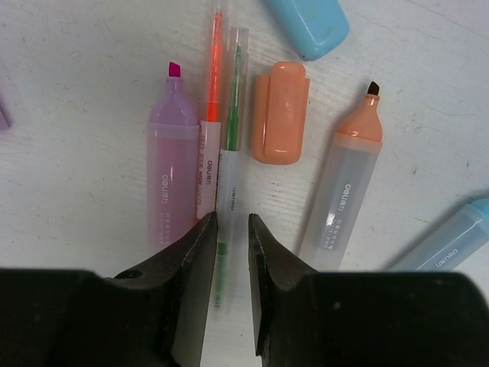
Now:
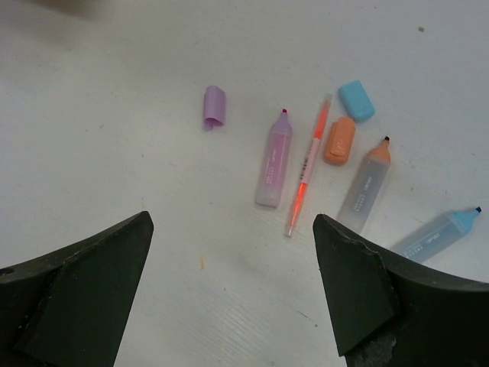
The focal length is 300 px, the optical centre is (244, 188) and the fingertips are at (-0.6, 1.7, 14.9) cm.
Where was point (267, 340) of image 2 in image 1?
out of view
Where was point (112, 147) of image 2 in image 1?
out of view
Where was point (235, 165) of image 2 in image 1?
[82, 208]
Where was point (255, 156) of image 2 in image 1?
[124, 180]
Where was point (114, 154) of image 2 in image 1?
out of view
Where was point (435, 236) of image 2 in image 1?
[451, 254]
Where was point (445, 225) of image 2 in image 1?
[466, 233]
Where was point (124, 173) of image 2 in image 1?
out of view
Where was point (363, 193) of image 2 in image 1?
[337, 217]
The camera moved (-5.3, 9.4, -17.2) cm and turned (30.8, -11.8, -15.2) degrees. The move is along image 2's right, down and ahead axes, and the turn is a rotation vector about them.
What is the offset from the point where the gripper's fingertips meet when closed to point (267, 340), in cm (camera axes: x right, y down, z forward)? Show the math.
In image 1: out of view, so can't triangulate
Estimated depth ≈ 27.3 cm
Right of the camera ≈ 2.0 cm
Down from the camera ≈ 14.0 cm
Offset = (right, down, depth) - fingertips = (2.0, 14.0, 27.3) - (-0.6, 1.7, 14.9) = (2.6, 12.3, 12.4) cm
Between the fingers? no
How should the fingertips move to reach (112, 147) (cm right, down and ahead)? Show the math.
In image 1: out of view, so can't triangulate
Estimated depth ≈ 34.1 cm
Right of the camera = (x - centre x) × depth / focal length = (112 - 244) × 34.1 / 300 = -15.0 cm
Down from the camera = (y - centre y) × depth / focal length = (147 - 188) × 34.1 / 300 = -4.7 cm
Offset = (right, down, depth) - fingertips = (-15.0, -4.7, 34.1) - (-0.6, 1.7, 14.9) = (-14.4, -6.4, 19.2) cm
Between the fingers? no
